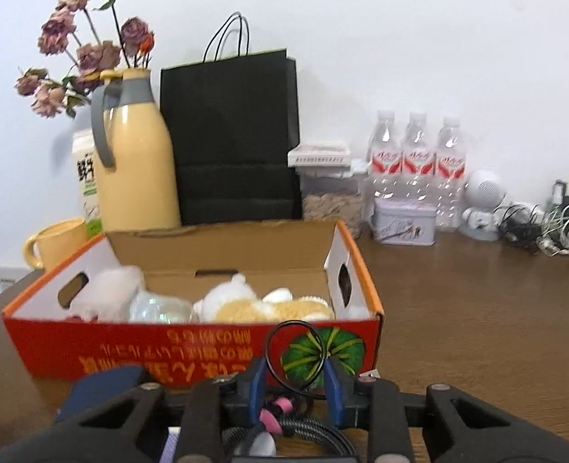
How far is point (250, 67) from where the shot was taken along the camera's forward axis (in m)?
0.526

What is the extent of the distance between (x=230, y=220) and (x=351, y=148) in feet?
0.891

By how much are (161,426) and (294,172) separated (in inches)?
20.37

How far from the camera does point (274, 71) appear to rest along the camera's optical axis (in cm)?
51.4

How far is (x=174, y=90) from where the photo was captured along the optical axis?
570 millimetres

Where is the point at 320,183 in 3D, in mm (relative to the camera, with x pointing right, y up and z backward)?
(58, 79, -548)

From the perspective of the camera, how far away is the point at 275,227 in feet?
1.388

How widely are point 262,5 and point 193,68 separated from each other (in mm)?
203

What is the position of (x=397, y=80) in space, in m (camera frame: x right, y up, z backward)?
(0.212, 0.300, -0.581)

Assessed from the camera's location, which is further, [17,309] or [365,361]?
[17,309]

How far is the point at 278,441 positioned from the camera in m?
0.191

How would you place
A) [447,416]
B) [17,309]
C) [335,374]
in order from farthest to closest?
1. [17,309]
2. [335,374]
3. [447,416]

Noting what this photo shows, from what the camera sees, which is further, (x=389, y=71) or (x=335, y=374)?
(x=389, y=71)

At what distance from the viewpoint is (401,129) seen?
23.92 inches

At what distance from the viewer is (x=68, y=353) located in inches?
8.83

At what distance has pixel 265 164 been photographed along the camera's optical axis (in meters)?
0.567

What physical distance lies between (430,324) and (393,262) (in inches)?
6.46

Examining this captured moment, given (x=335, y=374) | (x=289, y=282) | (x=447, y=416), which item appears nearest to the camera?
(x=447, y=416)

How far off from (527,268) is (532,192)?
0.246m

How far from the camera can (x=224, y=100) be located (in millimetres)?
556

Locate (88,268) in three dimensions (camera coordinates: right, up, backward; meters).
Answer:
(-0.246, -0.038, -0.369)

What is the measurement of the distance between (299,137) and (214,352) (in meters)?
0.495
